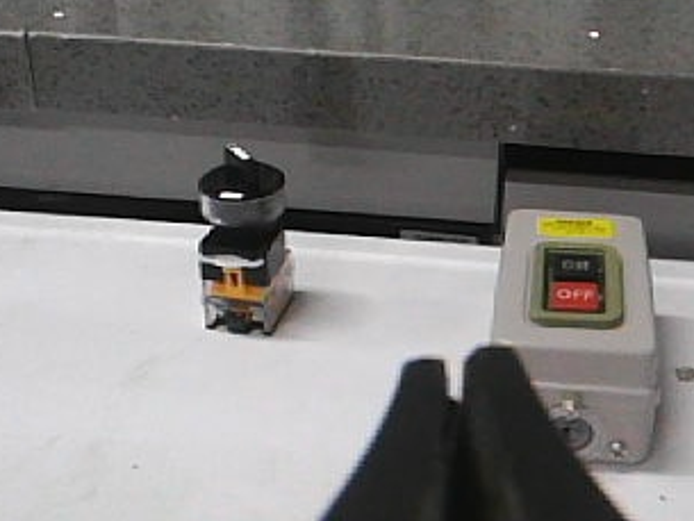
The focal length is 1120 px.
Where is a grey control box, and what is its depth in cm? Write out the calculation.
Location: (576, 301)
Edge pixels: (492, 336), (654, 336)
Span in pixels = 654 - 492 = 162 px
Real span: about 5.5 cm
Distance = focal length * real span / span in pixels = 1120 * 5.5 / 162 = 38.0 cm
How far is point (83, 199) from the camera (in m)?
0.57
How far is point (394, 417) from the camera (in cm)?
9.7
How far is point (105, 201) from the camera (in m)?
0.57
